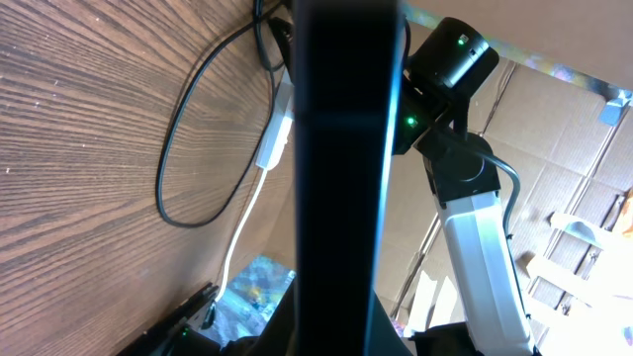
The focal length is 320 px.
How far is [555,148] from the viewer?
0.880 m

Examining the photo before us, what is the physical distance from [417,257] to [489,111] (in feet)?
1.532

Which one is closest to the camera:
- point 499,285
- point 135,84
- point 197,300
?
point 135,84

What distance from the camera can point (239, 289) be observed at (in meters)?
1.032

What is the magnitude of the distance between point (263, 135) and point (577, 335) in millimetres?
1047

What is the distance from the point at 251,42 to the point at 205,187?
7.14 inches

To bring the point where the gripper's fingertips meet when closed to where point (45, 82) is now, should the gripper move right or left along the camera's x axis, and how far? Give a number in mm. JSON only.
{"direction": "left", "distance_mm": 139}

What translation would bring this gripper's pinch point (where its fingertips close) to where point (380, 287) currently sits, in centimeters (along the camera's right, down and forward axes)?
(19.2, 29.7, 88.0)

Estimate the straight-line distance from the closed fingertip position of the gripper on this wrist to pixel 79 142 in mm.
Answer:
188

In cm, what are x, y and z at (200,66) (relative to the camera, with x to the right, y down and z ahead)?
(-10.3, -9.8, 28.1)

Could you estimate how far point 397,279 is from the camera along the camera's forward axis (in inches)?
38.02

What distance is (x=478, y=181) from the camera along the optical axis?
1.017 feet

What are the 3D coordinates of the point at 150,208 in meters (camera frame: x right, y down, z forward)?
(-0.158, 0.028, 0.304)

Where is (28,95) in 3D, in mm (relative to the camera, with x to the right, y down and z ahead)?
(-145, -41, 159)

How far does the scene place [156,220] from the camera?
32.4 cm

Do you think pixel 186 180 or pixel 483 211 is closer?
pixel 483 211

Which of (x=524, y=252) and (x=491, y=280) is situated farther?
(x=524, y=252)

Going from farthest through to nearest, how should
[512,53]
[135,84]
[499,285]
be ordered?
[512,53], [499,285], [135,84]

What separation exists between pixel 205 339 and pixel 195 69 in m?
0.361

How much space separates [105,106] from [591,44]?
0.925 meters

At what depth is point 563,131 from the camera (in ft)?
2.871

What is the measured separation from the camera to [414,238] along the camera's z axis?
0.951 meters

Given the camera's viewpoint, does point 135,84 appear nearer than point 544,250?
Yes

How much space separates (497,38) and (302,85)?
3.254ft

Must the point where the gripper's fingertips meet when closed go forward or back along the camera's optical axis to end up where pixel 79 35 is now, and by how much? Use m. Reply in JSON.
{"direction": "forward", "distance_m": 0.075}

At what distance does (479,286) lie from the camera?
0.335m

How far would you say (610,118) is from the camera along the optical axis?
2.810 ft
